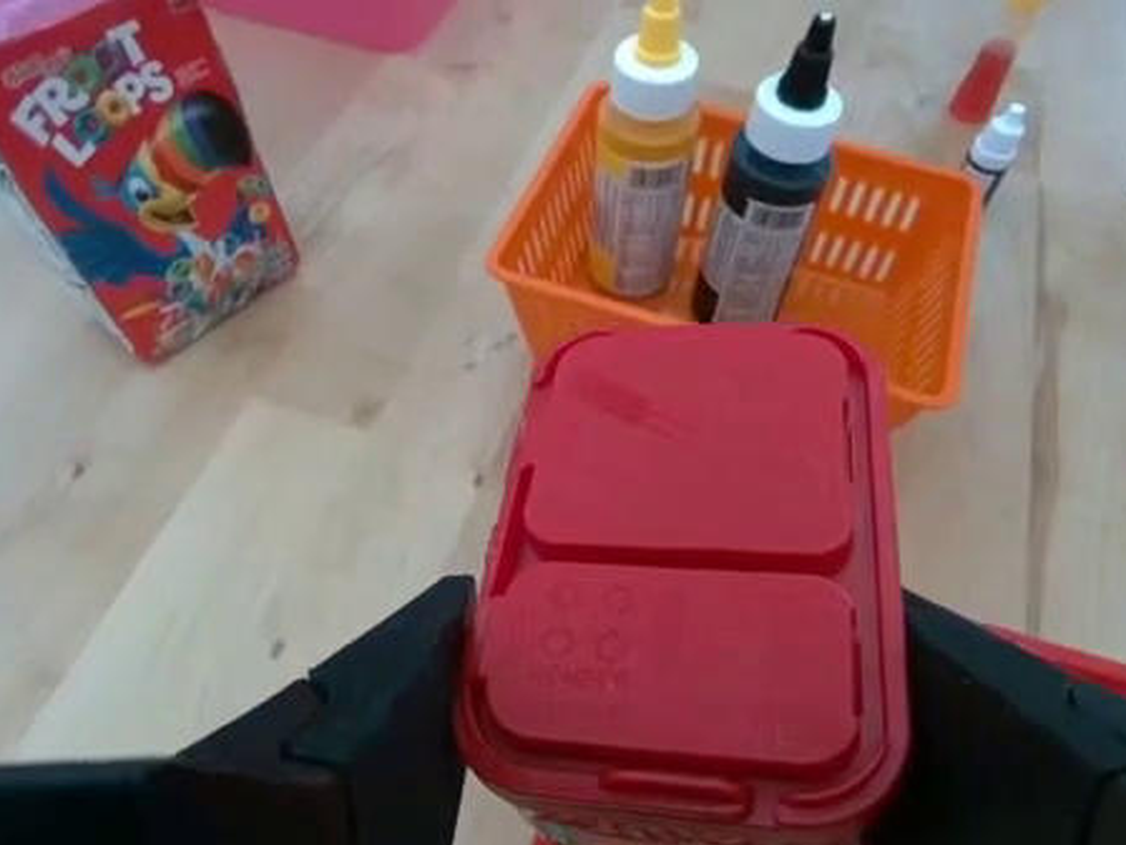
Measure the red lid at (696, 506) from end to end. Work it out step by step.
Physical span ≈ 5.8 cm
Endpoints: (676, 818), (708, 329)
Span in pixels = sqrt((708 - 676)^2 + (818 - 329)^2) = 490 px
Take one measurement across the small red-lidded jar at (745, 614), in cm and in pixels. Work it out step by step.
Physical span ≈ 4.7 cm
Endpoints: (471, 614), (903, 614)
Span in pixels = 903 - 471 = 432 px
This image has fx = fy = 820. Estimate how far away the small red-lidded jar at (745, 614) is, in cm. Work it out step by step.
Depth = focal length * physical span / span in pixels = 820 * 4.7 / 432 = 8.9 cm
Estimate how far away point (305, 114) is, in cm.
38.7
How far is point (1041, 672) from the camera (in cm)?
7.6
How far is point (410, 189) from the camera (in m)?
0.363
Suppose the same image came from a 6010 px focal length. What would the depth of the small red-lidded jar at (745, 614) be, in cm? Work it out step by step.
Depth = focal length * physical span / span in pixels = 6010 * 4.7 / 432 = 65.4 cm
